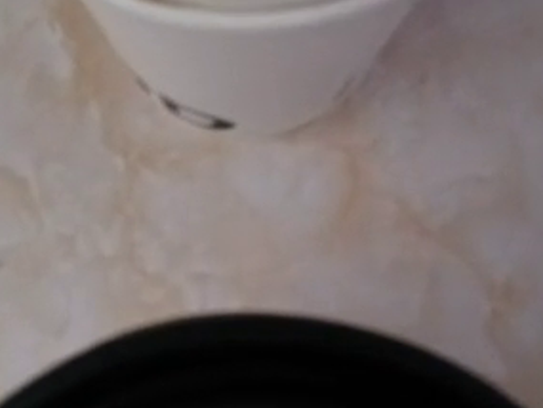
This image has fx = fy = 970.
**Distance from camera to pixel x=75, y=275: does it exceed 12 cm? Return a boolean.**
true

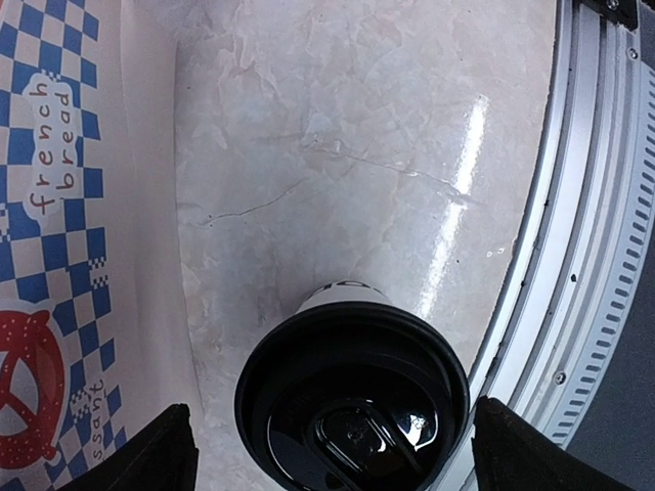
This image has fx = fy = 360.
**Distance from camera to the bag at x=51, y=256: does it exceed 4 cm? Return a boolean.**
true

